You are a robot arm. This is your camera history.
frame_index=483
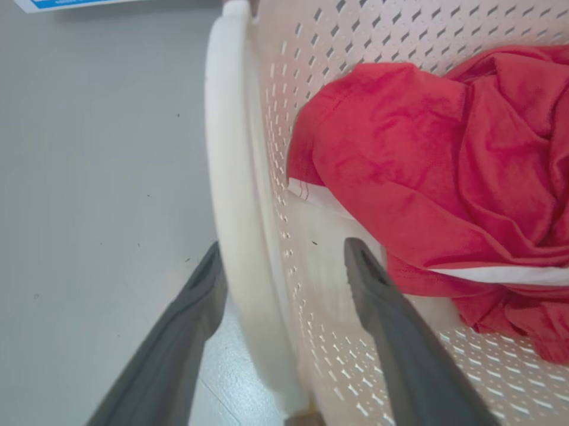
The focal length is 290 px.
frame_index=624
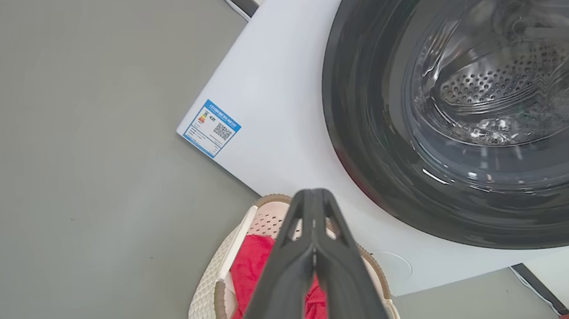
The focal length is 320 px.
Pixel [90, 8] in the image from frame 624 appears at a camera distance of 75.9cm.
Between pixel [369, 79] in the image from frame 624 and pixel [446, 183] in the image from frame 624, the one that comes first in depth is pixel [369, 79] in the image from frame 624.
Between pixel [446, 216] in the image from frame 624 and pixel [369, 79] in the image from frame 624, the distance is 27.3cm.
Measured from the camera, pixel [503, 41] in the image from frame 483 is 17.3cm away.
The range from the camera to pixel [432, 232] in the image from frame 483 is 17.6cm.
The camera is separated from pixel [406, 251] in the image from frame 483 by 18.1cm.
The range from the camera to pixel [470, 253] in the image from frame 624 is 57.4cm.
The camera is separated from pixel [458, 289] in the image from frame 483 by 18.3cm.
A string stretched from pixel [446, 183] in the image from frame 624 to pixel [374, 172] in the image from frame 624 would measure 12.6cm.
